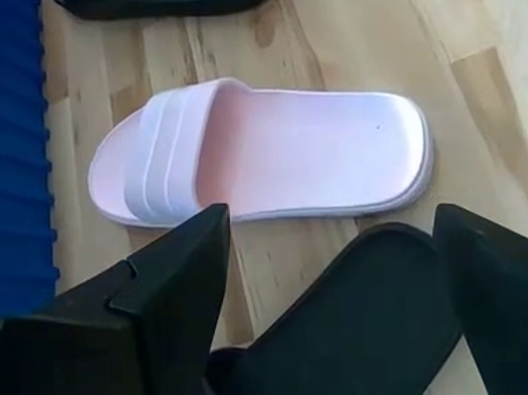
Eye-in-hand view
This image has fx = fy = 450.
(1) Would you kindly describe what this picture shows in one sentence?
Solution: A pale pink slide sandal lies on a wooden surface between dark footwear-like items, with a ridged blue object at the left and black gripper fingers in the foreground.
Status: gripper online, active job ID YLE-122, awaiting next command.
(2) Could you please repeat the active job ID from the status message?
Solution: Job ID YLE-122
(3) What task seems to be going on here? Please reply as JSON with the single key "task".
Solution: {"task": "handling or picking up footwear with a gripper"}
(4) In which direction and by how much should the end effector translate sideways to align with the black slide located at (x=367, y=304) (cm)? Use signs: + is left.
Solution: -2.8
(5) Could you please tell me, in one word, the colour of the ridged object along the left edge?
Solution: Blue
